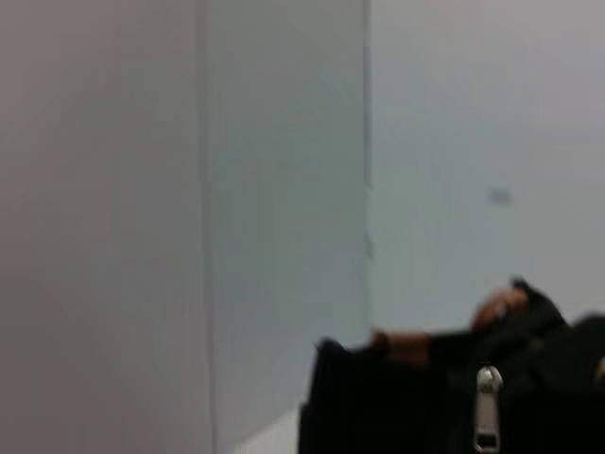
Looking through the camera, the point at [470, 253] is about 88.9 cm away.
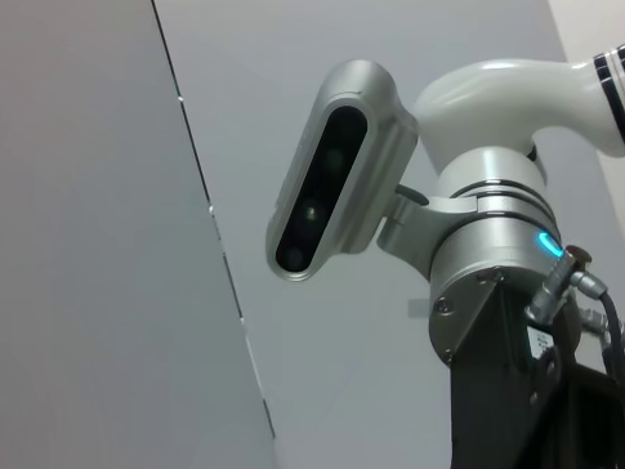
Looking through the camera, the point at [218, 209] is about 92.1 cm away.
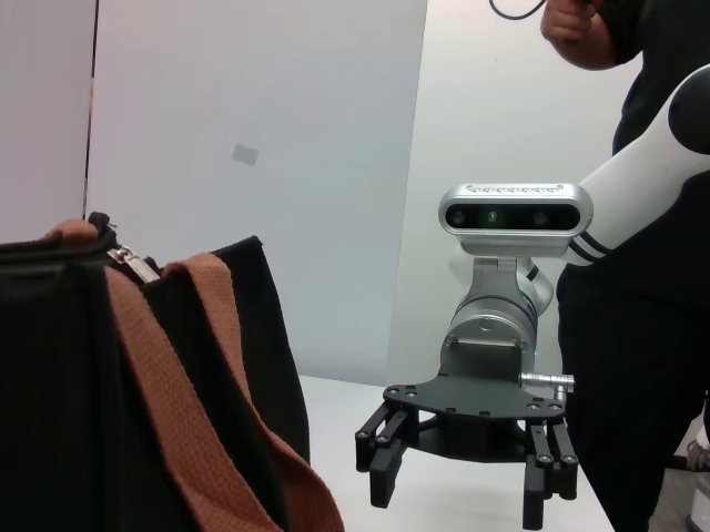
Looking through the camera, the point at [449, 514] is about 53.8 cm away.
